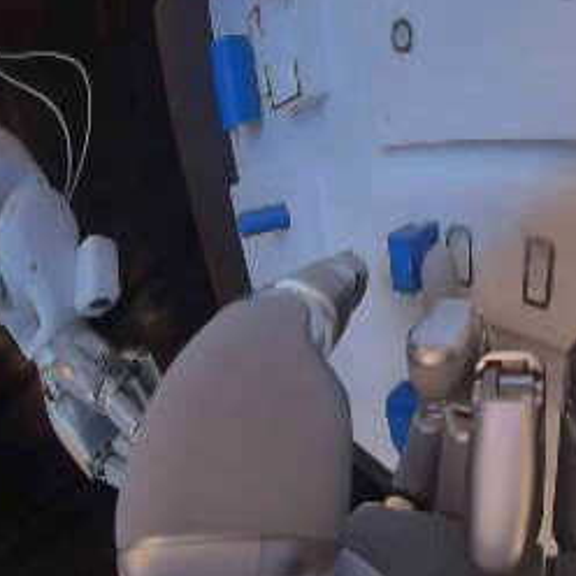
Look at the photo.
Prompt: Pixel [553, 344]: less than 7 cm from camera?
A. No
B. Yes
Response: A

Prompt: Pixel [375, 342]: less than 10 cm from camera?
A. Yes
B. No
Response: B

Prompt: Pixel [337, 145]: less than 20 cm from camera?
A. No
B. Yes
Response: B

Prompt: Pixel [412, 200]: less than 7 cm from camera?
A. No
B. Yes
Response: A

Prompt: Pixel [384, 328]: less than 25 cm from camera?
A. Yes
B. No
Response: A

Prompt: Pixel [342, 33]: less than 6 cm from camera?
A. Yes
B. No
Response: B

